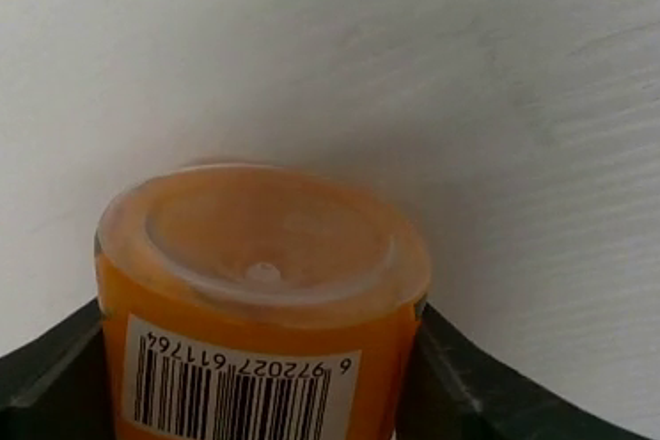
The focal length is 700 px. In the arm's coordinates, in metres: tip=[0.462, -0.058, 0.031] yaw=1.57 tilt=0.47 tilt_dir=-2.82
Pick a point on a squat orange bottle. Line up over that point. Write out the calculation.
Squat orange bottle: pixel (258, 401)
Going straight down, the gripper lands at: (263, 306)
Offset right in the image ≈ 0.009 m
Offset up in the image ≈ 0.013 m (as if seen from straight overhead; perspective puts the point's pixel below the landing spot)
Image right, in the arm's axes = (cos(yaw), sin(yaw)) = (cos(1.57), sin(1.57)) = (0.001, 1.000)
Image up, in the arm's axes = (-sin(yaw), cos(yaw)) = (-1.000, 0.001)
Move = offset right × image right + offset up × image up = 0.009 × (0.001, 1.000) + 0.013 × (-1.000, 0.001) = (-0.013, 0.009) m
Goal = tip + move = (0.462, -0.058) + (-0.013, 0.009) = (0.449, -0.049) m
Distance to move = √((-0.013)² + 0.009²) = 0.016 m
Lined up to begin with (within 0.02 m)? 0.016 < 0.02, so yes
